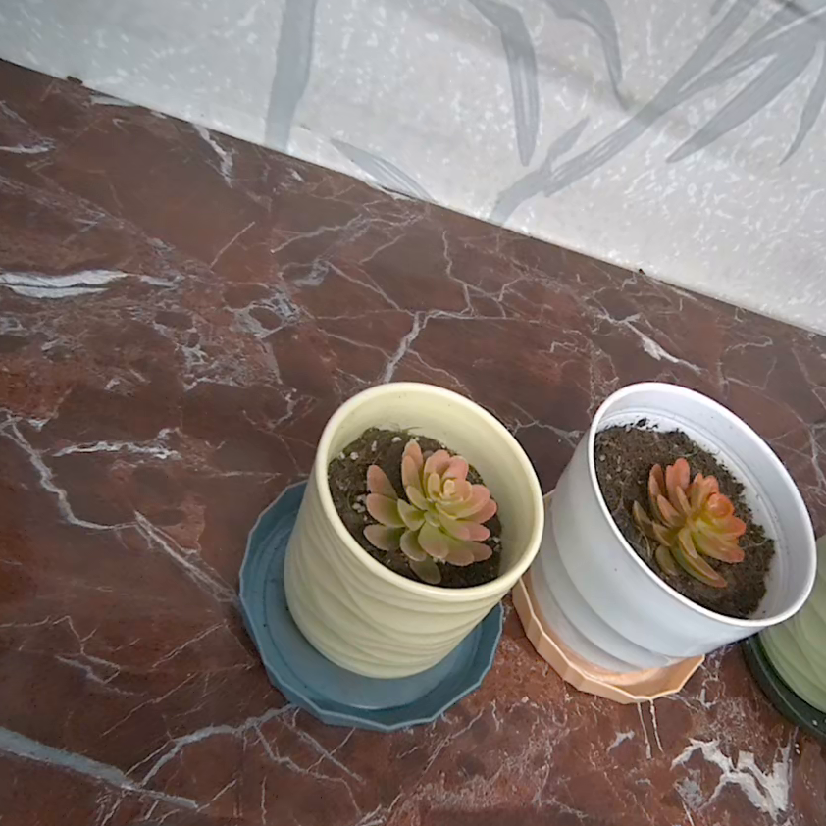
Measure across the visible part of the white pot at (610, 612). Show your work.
True size ≈ 14.7 cm
Edges: (609, 670), (746, 425)
Size in the image = √((746 - 609)² + (670 - 425)²) = 281 px
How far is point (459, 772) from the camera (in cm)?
32.4
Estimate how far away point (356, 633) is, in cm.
28.3
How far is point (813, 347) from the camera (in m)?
0.742
